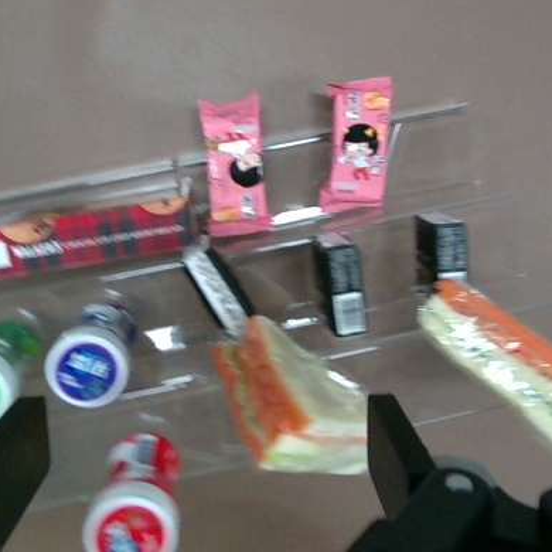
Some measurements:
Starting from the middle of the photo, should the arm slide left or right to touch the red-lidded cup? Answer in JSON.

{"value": "left"}

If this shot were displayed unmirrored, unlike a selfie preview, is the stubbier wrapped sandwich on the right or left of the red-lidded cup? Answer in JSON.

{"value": "right"}

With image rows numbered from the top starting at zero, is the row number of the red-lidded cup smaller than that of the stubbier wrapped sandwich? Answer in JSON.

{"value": "no"}

